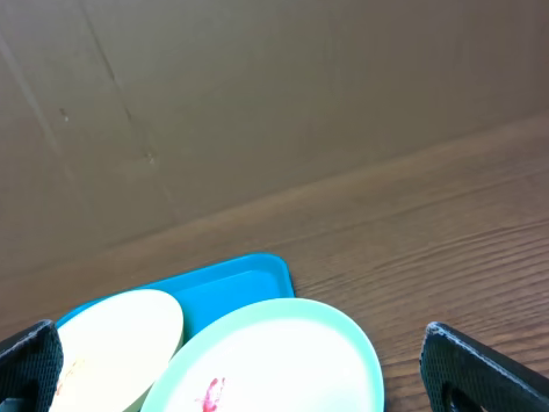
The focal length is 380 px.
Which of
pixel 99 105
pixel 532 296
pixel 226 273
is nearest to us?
pixel 532 296

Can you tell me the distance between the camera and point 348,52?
0.567m

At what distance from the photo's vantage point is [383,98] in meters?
0.597

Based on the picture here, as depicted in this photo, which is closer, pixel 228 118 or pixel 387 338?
pixel 387 338

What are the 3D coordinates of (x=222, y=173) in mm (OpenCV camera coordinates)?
(-88, -54, 624)

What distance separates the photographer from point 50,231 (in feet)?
2.096

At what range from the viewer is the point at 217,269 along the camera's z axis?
455mm

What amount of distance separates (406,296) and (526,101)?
452mm

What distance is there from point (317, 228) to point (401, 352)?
224mm

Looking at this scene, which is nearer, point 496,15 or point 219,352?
point 219,352

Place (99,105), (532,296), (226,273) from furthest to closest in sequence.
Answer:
(99,105)
(226,273)
(532,296)

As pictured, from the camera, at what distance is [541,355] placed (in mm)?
272

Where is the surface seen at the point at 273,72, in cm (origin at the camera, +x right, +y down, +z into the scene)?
(-0.3, -20.1, 56.8)

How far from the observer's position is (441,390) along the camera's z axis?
90 millimetres

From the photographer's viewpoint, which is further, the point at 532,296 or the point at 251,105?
the point at 251,105

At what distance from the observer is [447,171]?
538 mm

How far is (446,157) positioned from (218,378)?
45.2cm

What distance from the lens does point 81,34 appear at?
52.3 cm

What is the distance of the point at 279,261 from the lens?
0.424 m

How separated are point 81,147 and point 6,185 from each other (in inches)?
6.11

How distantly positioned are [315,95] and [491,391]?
0.553 metres

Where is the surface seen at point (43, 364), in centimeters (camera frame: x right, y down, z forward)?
(-5.3, 3.7, 8.2)

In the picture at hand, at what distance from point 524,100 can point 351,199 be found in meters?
0.326
